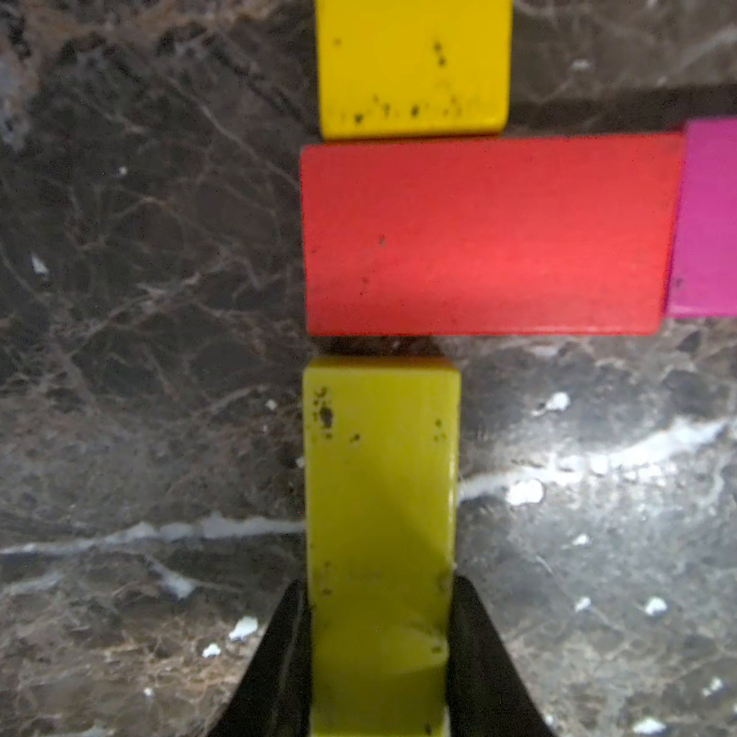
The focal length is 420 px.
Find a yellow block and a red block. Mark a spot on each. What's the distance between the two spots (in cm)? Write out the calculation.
Yellow block: at (414, 60), depth ~ 6.4 cm
Red block: at (464, 236), depth ~ 6.9 cm
Gap across the image ~ 2.6 cm
Depth gap = 6.9 - 6.4 = 0.5 cm
Distance = sqrt(gap across the image**2 + depth gap**2) = sqrt(2.6**2 + 0.5**2) = 2.6 cm
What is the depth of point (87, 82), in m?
0.081
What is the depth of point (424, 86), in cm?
6.5
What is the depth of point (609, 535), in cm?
9.4
